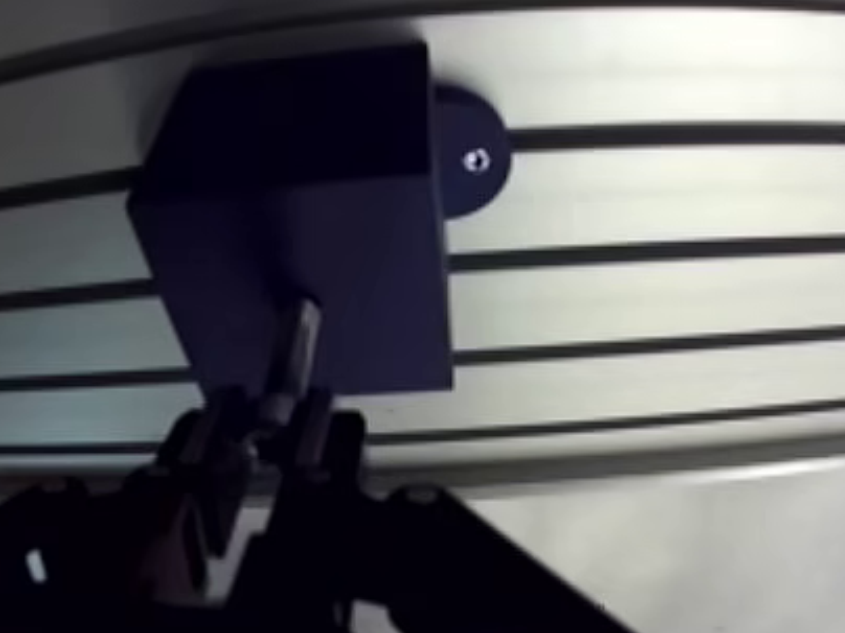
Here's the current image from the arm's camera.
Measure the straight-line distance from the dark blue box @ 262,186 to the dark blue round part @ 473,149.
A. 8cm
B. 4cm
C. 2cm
A
